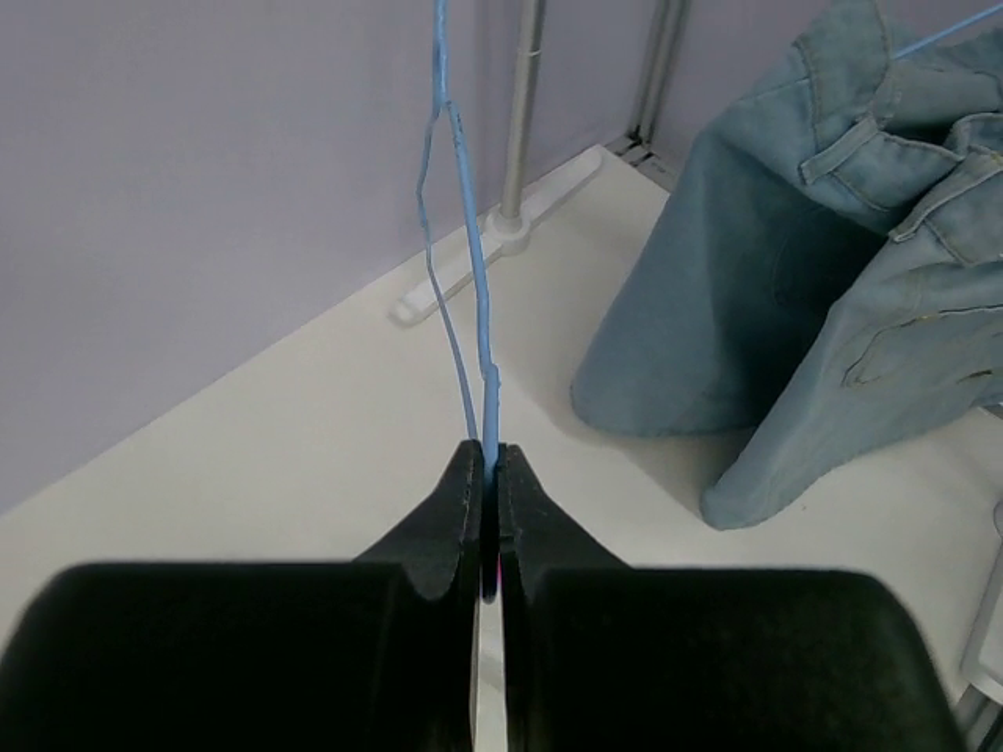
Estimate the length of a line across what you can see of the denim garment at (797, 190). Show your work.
Actual size ≈ 35.5 cm
Opposite edges: (611, 431), (899, 61)
Apparent size = √((899 - 611)² + (431 - 61)²) = 469 px
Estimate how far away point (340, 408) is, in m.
0.651
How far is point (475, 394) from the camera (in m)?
0.663
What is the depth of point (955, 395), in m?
0.576
